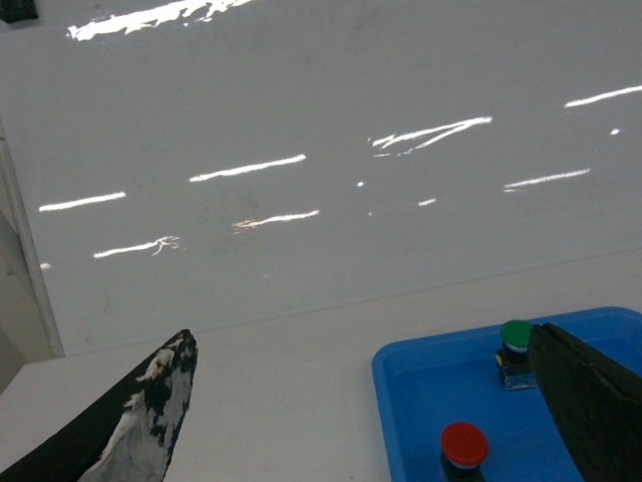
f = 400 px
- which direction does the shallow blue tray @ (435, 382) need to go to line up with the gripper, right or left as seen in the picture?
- left
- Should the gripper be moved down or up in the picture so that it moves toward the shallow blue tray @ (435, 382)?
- down
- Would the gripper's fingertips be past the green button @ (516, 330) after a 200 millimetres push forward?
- no
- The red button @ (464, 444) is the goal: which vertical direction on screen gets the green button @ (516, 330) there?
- down
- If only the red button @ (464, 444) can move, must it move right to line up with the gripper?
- no
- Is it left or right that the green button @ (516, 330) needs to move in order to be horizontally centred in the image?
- left
